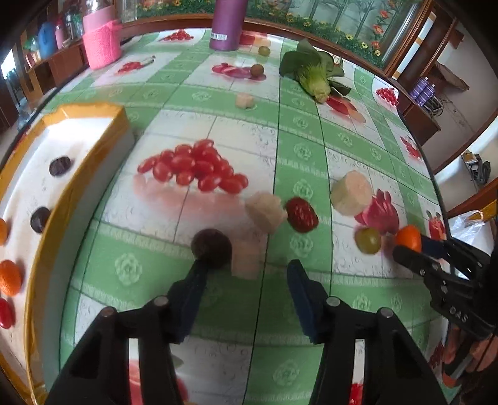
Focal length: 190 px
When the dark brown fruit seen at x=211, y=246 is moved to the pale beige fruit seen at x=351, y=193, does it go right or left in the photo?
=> right
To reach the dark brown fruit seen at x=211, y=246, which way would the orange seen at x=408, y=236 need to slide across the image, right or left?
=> left
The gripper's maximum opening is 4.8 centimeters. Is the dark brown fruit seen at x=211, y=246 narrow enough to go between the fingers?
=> Yes
